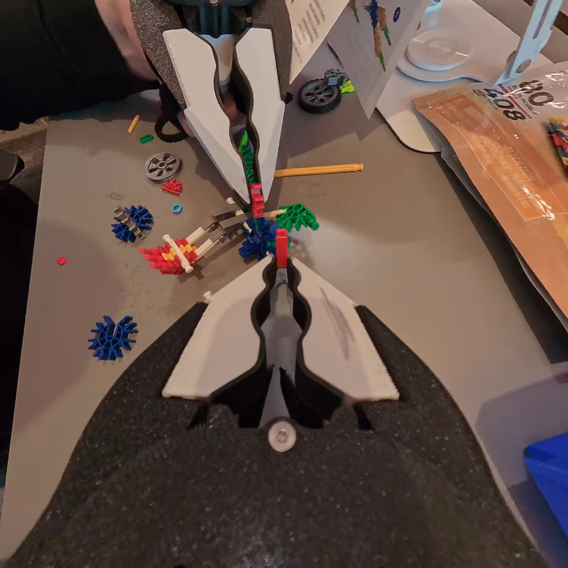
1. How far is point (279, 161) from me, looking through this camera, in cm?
23.8
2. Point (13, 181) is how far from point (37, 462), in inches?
19.0
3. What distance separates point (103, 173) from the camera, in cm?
26.0
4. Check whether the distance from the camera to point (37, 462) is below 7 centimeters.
No
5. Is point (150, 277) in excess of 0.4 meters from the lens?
No
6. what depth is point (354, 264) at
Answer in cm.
19.3
